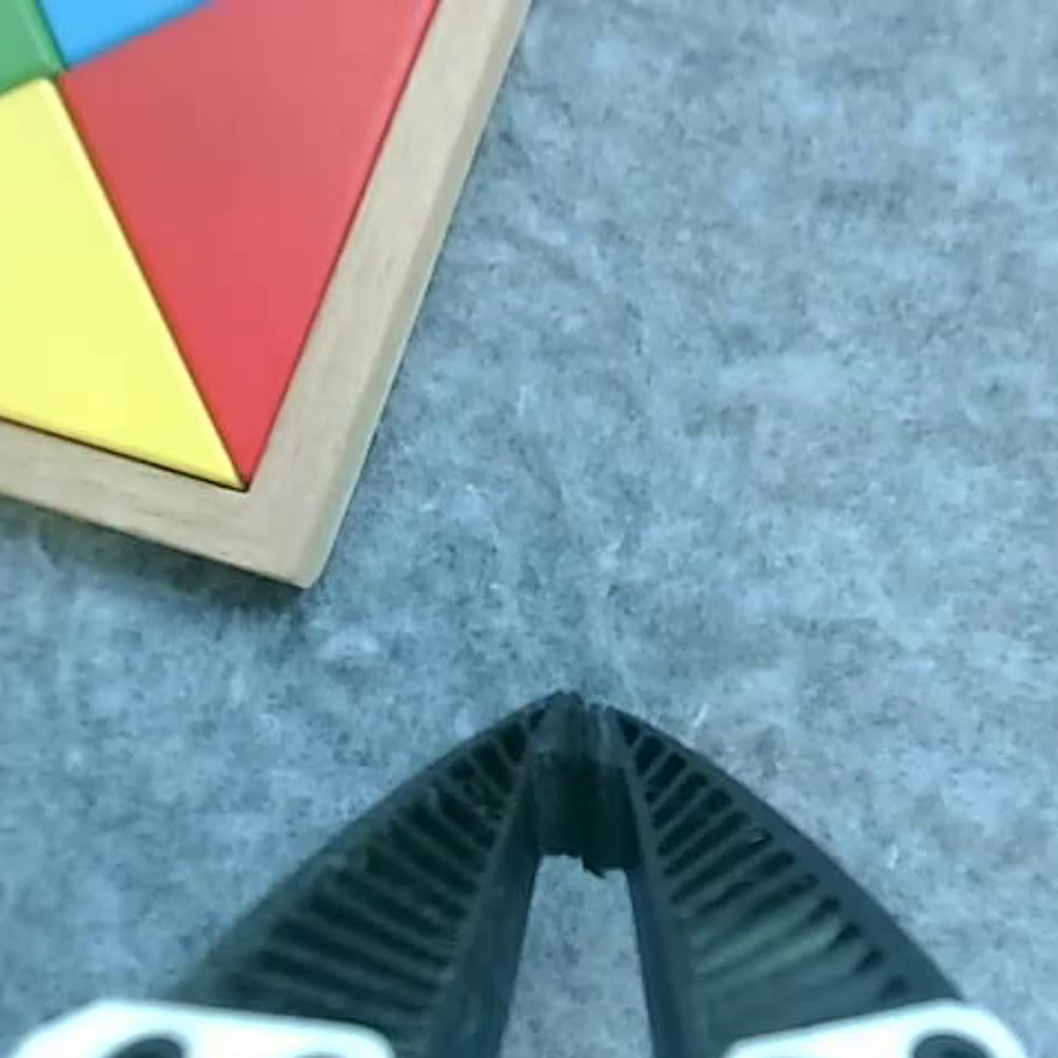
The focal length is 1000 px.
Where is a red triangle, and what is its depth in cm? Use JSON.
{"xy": [234, 123], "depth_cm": 14.1}
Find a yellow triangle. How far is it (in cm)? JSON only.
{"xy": [36, 321], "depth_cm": 13.6}
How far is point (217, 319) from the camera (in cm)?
13.6
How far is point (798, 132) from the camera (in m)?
0.150
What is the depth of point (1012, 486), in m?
0.140
